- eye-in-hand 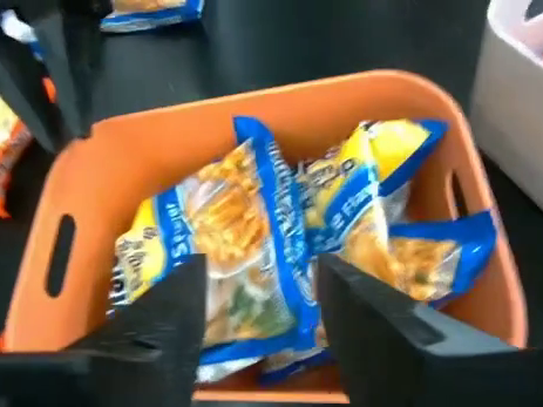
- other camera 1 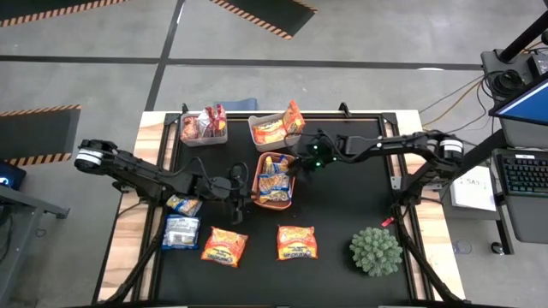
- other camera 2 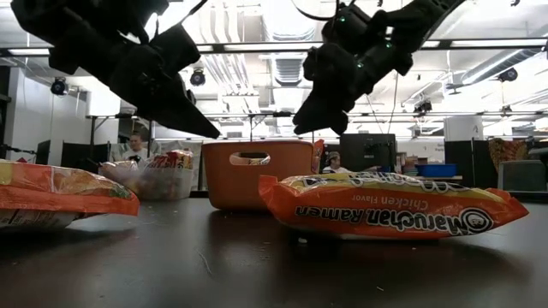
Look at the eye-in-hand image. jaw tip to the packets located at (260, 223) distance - 0.077 m
